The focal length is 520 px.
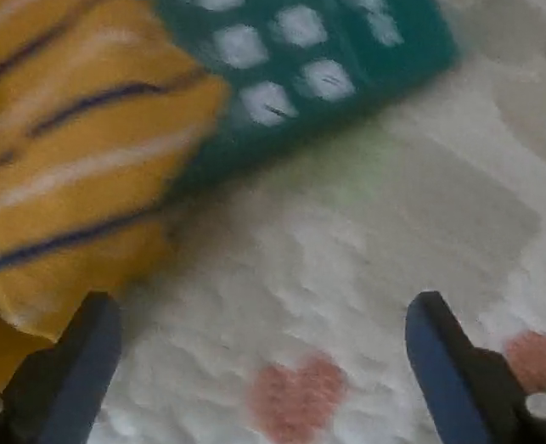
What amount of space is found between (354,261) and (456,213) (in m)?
0.07

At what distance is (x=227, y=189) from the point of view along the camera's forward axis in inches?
10.42

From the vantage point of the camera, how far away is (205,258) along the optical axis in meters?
0.24

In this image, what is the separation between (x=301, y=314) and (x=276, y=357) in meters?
0.02

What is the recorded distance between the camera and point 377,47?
289 millimetres

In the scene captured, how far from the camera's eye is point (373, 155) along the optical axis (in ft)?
0.94

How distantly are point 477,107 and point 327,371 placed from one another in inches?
8.16

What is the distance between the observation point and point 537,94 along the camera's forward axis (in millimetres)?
342

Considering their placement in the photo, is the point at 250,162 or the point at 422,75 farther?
the point at 422,75

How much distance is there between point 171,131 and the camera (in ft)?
0.57

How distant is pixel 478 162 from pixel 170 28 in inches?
7.64

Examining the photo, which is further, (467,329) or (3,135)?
(467,329)

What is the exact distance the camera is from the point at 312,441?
0.20 m

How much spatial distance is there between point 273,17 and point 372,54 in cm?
6.3

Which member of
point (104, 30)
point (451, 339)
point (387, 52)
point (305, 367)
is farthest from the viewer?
point (387, 52)

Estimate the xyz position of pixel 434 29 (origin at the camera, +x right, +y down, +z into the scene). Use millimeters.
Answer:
(104, -121, 307)

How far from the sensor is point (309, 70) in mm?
272

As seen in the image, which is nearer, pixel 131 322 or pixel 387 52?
pixel 131 322

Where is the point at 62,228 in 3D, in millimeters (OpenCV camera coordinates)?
(-67, 3, 157)

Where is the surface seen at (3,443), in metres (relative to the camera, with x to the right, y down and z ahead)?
(-0.043, 0.037, 0.071)

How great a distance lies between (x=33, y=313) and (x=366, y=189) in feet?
0.59

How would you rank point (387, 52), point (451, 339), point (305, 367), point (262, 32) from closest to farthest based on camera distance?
point (451, 339)
point (305, 367)
point (262, 32)
point (387, 52)

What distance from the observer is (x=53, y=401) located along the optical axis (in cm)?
8.0
